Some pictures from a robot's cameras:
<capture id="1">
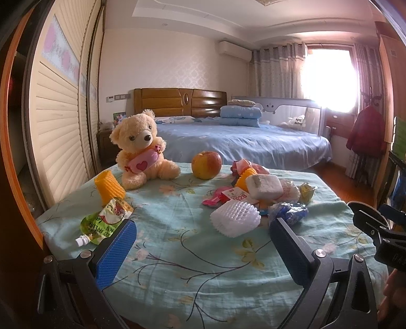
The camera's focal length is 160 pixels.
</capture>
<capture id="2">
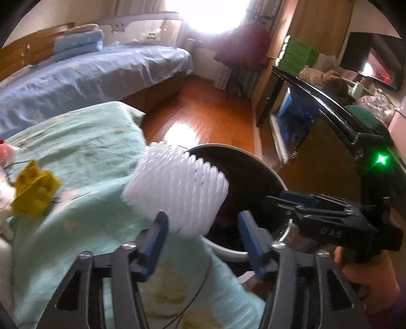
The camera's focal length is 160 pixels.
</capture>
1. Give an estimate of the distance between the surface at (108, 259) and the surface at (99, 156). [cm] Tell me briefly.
It comes to 15.3 cm.
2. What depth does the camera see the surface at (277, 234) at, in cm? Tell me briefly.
Estimated at 21.5 cm.
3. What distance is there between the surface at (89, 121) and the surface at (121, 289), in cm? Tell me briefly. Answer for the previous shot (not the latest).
Roughly 170.7 cm in a straight line.
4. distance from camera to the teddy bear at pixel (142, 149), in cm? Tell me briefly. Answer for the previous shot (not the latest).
It's about 42.0 cm away.
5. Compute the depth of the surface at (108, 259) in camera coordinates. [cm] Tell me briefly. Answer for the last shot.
It's about 6.4 cm away.
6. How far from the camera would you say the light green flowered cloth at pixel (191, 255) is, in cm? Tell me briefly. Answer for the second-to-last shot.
The depth is 22.2 cm.
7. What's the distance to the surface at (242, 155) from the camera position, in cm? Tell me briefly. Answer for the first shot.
Approximately 71.5 cm.
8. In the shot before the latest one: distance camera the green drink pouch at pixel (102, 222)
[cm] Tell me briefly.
Around 25.7 cm.
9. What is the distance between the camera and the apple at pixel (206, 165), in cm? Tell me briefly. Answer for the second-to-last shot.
Close to 47.0 cm.
